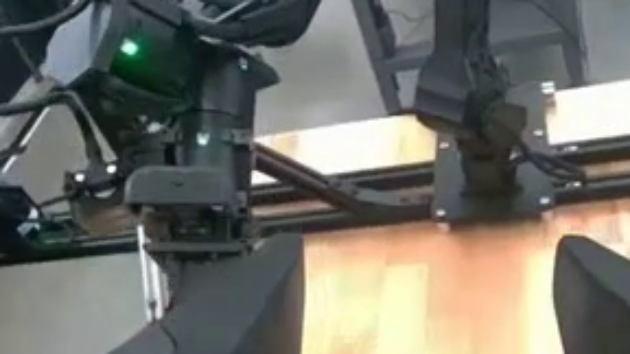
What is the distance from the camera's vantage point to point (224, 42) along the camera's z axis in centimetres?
45.9

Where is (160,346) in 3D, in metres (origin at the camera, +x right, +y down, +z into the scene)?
(-0.015, 0.016, 0.071)

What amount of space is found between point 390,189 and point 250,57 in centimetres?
36.7

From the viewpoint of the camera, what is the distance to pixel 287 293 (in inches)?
3.42

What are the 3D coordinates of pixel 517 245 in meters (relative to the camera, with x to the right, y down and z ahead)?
(0.203, 0.069, 0.697)

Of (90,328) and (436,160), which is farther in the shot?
(90,328)

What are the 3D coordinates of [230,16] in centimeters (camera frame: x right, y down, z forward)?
(-5.2, -10.2, 45.0)

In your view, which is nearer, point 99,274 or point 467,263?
point 467,263

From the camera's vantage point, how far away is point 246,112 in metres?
0.470

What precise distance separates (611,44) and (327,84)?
0.995m

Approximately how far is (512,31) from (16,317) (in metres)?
1.731

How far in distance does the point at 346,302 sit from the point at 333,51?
2117 millimetres

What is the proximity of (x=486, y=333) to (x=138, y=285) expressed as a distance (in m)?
1.663

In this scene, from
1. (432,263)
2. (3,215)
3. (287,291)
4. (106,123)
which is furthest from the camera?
(3,215)

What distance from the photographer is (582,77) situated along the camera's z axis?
2.024m

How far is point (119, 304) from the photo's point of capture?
2.111 meters

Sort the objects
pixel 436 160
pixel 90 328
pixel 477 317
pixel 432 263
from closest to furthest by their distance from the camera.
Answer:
pixel 477 317 < pixel 432 263 < pixel 436 160 < pixel 90 328

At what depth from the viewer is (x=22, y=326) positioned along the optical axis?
2.187 m

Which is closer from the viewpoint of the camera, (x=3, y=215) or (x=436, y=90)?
(x=436, y=90)

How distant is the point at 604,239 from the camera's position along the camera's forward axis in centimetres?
66.5

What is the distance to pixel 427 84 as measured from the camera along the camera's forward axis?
2.172ft

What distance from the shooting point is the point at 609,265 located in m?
0.091

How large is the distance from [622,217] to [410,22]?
1.706 m
